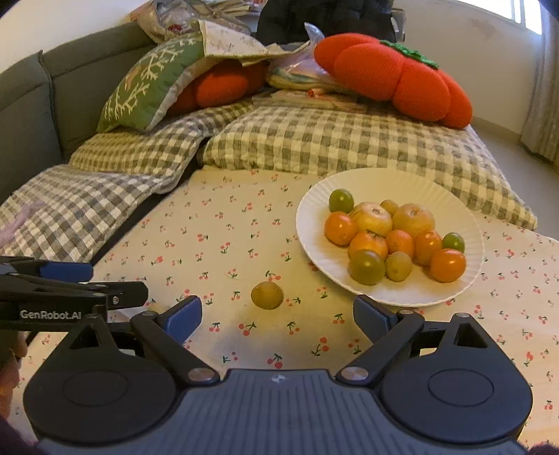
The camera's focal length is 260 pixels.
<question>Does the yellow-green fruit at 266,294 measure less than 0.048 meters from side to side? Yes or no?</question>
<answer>yes</answer>
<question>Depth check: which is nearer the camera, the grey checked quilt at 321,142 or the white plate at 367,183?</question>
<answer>white plate</answer>
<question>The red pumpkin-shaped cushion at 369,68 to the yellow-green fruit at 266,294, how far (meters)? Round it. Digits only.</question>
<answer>0.41</answer>
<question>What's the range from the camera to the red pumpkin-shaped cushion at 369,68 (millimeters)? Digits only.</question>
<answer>368</answer>
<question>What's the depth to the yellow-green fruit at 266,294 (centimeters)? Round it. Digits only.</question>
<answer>24</answer>
